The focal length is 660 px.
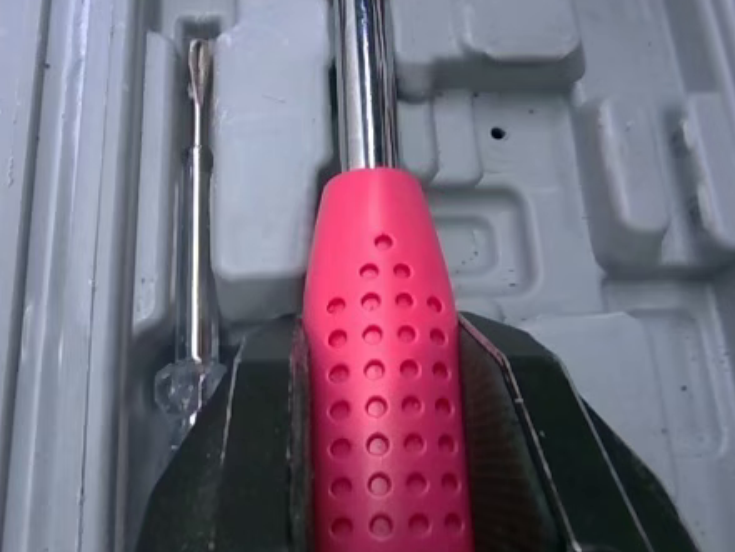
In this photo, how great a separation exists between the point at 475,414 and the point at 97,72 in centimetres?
8.1

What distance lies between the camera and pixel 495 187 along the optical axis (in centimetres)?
11.4

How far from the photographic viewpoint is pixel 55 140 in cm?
10.4

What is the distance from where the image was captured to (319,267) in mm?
95

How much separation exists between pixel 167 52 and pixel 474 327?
0.071 metres

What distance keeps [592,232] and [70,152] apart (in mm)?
86

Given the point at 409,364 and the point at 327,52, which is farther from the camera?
the point at 327,52

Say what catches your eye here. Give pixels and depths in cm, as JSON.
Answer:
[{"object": "slim driver", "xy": [195, 227], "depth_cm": 10.4}]

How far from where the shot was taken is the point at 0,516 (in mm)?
89

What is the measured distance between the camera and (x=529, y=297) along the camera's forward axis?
0.106 m

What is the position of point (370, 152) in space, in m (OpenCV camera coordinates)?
(0.000, -0.020, 0.104)

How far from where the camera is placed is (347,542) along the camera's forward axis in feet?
0.256

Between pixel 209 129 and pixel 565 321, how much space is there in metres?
0.066

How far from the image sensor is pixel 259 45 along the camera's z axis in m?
0.114

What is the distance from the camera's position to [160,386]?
9.7cm

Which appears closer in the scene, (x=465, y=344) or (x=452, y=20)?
(x=465, y=344)

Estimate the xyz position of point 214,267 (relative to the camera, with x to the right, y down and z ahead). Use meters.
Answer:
(-0.024, -0.001, 0.101)
